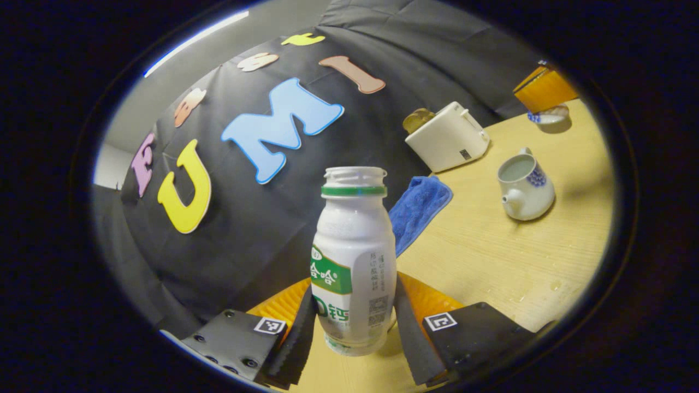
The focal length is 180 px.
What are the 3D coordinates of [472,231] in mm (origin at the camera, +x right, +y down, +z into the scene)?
(207, 63, 230)

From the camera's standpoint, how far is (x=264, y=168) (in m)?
0.456

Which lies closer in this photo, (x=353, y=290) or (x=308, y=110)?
(x=353, y=290)

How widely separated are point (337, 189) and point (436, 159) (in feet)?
1.699

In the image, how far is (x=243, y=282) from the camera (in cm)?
45.2

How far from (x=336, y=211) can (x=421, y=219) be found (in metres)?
0.316

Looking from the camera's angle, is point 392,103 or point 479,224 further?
point 392,103

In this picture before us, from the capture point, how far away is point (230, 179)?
0.446 metres

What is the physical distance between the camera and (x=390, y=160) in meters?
0.525

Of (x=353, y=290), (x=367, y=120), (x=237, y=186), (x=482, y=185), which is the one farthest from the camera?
(x=367, y=120)

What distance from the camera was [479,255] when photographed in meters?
0.180

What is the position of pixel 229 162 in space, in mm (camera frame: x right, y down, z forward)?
(-382, -129, 444)

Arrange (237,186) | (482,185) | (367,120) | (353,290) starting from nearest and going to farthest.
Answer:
1. (353,290)
2. (482,185)
3. (237,186)
4. (367,120)

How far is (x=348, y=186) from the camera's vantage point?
9.1 cm

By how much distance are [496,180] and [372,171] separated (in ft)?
1.133

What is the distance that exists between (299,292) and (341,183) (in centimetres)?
9.2

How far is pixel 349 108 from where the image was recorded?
50.2cm

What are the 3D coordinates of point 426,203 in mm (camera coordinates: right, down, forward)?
(182, 14, 374)

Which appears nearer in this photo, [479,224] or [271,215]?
[479,224]

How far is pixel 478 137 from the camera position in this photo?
36.9cm

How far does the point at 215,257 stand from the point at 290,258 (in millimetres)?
288

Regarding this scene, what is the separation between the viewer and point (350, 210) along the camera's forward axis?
92 millimetres

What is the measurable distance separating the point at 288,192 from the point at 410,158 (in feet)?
1.338
